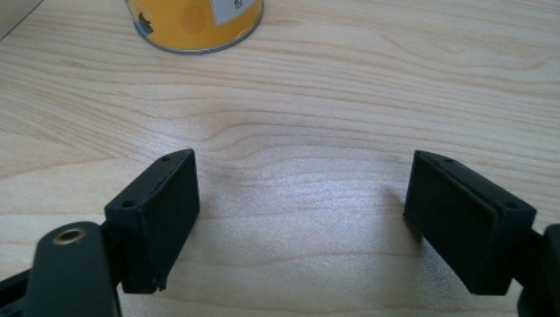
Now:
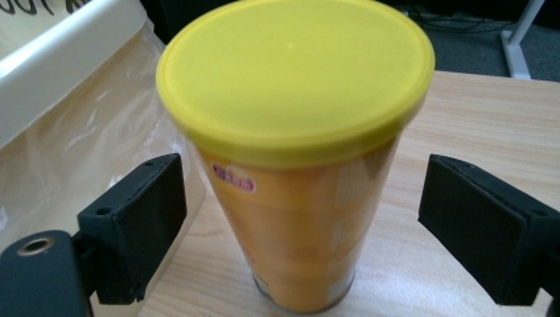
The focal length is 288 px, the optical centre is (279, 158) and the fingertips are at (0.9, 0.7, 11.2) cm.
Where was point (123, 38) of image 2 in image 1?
out of view
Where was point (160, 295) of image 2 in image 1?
[7, 47]
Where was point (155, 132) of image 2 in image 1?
out of view
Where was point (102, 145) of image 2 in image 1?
out of view
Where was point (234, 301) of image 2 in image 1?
[109, 49]
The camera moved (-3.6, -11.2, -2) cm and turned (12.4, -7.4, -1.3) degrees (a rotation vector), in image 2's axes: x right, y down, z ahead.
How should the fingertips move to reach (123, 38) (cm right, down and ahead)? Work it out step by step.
In image 1: out of view, so can't triangulate
Estimated depth ~ 11.8 cm
Right of the camera = (x - centre x) * depth / focal length = (123 - 279) * 11.8 / 288 = -6.4 cm
Down from the camera = (y - centre y) * depth / focal length = (38 - 158) * 11.8 / 288 = -4.9 cm
From the fingertips = (right, down, depth) - fingertips = (-6.4, -4.9, 11.8) - (0.9, 0.7, 11.2) = (-7.3, -5.6, 0.6) cm
Is that point where the fingertips would close? no
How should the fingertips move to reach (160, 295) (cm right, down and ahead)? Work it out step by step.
In image 1: (7, 47)
Lens distortion: small
Without the rotation = (7, 47) rotated by (-12.4, 7.4, 1.3) degrees = (83, 117)
Shift in y = 117 - 295 = -178 px
Pixels from centre = 117 - 158 = -41 px
Depth = (focal length * move down - pixels from centre * move ahead) / shift = (288 * (-11.2) - (-41) * (-2)) / (-178) = (-3225.6 - 82) / (-178) = -3307.6 / (-178) = 18.6 cm
Right of the camera = (x - centre x) * depth / focal length = (160 - 279) * 18.6 / 288 = -7.7 cm
Down from the camera = (y - centre y) * depth / focal length = (295 - 158) * 18.6 / 288 = 8.8 cm
From the fingertips = (right, down, depth) - fingertips = (-7.7, 8.8, 18.6) - (0.9, 0.7, 11.2) = (-8.6, 8.1, 7.4) cm
Is that point where the fingertips would close? no
